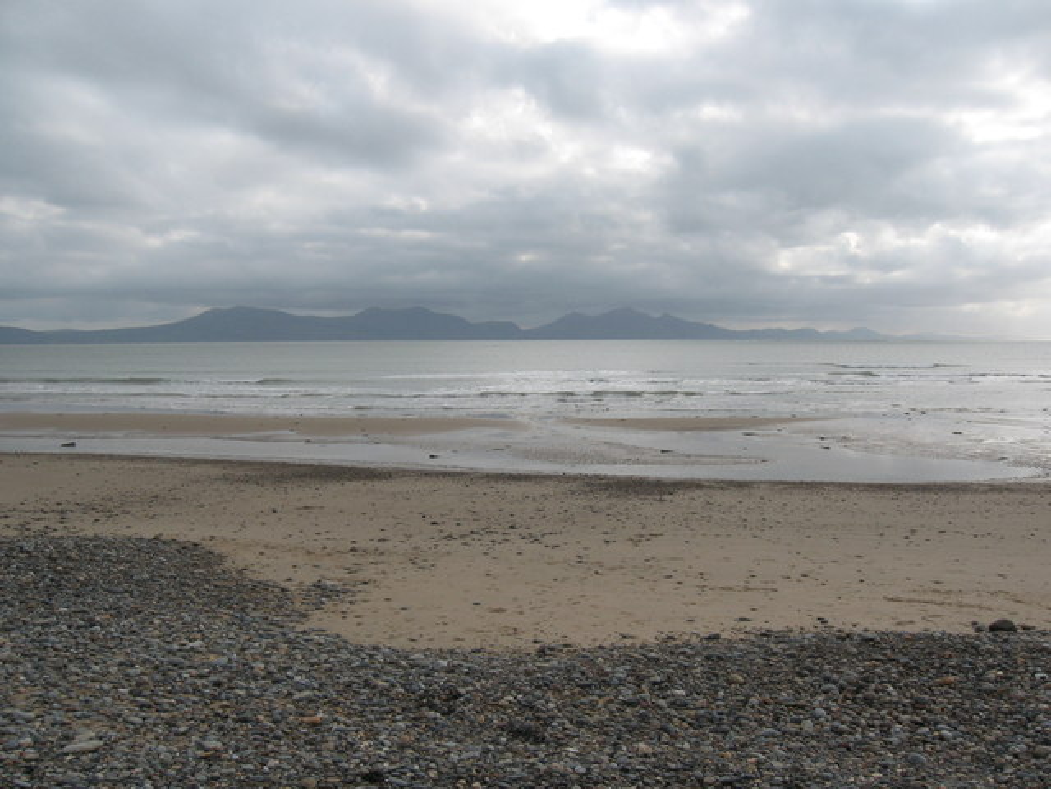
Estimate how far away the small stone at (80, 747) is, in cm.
464.1
